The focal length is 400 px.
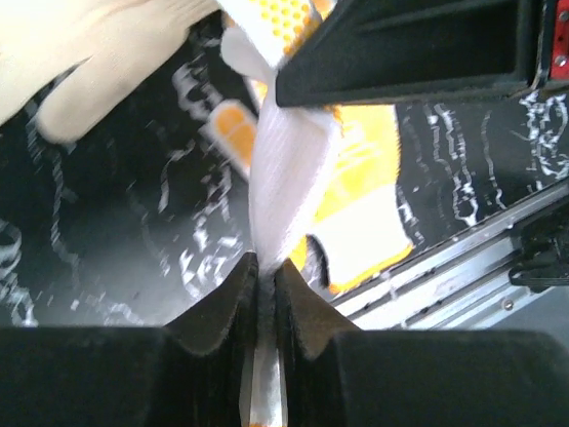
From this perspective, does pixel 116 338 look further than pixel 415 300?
No

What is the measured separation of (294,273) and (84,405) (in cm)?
9.2

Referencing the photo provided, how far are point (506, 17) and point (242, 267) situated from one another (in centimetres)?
10.4

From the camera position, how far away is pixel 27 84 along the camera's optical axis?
236mm

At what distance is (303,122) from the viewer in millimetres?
152

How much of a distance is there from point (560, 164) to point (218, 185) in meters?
0.330

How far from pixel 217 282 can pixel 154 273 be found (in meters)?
0.045

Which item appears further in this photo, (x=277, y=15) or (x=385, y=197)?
(x=385, y=197)

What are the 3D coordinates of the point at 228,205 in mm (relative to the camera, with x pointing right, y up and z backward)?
(-41, 6, -288)

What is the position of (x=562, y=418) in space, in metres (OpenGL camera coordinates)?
(0.021, -0.015, -0.030)

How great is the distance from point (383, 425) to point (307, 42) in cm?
13.6

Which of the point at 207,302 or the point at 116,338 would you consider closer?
the point at 116,338

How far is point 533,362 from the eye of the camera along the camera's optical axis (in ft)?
0.108

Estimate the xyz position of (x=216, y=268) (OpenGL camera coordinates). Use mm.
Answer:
(-49, -40, -289)

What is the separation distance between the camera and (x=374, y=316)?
1.109 ft

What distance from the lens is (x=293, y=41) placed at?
0.147 meters

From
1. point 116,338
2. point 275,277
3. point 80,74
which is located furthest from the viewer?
point 80,74

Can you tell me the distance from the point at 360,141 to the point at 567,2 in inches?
8.43

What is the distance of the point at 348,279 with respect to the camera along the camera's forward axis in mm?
311

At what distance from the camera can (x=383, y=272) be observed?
1.100 feet

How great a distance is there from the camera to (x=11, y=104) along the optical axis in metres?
0.235

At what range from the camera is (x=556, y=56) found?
3.97 inches

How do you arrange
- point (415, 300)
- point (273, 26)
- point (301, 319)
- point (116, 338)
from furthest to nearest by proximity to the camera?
point (415, 300)
point (273, 26)
point (301, 319)
point (116, 338)
